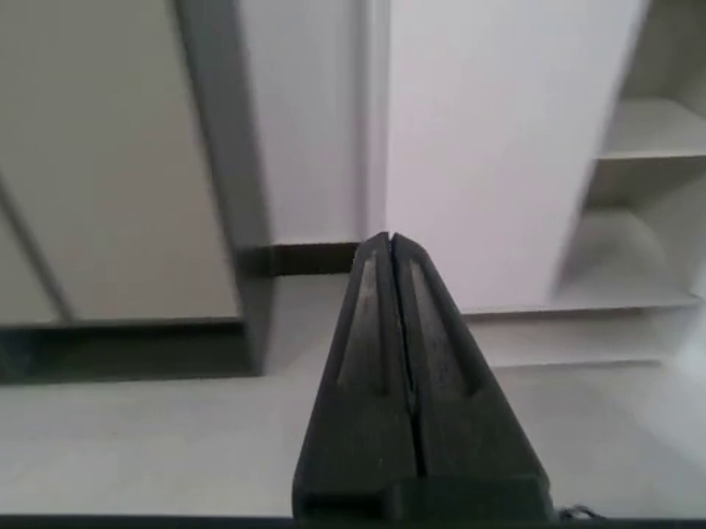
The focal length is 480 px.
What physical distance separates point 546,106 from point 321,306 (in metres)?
0.422

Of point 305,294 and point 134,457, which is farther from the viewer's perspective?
point 305,294

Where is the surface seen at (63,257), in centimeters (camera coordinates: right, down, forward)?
(-28.7, -0.7, 47.3)

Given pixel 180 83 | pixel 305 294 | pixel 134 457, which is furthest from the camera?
pixel 305 294

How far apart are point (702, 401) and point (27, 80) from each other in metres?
0.776

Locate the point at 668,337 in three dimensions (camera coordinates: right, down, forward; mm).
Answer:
(400, 93, 607)

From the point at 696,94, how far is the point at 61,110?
65.8cm

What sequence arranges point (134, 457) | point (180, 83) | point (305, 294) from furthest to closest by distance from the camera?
point (305, 294) → point (134, 457) → point (180, 83)

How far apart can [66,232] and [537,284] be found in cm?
48.1

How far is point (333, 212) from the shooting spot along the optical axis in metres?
0.707

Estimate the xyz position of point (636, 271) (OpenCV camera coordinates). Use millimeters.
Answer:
(346, 8, 587)

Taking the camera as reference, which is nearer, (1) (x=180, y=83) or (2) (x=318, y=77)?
(1) (x=180, y=83)

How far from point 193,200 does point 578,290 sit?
1.448 feet

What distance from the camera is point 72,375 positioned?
0.595 m

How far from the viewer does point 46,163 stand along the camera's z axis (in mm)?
410

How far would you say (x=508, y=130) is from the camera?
0.410m

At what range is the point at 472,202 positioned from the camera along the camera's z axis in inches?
17.89

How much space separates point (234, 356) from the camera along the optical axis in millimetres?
611

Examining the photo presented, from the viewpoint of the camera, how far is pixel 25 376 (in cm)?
58.7

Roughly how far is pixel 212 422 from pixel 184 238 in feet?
0.758

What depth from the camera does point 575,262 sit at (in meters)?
0.609

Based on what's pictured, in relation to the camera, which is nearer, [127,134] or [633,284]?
[127,134]

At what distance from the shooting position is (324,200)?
0.694m
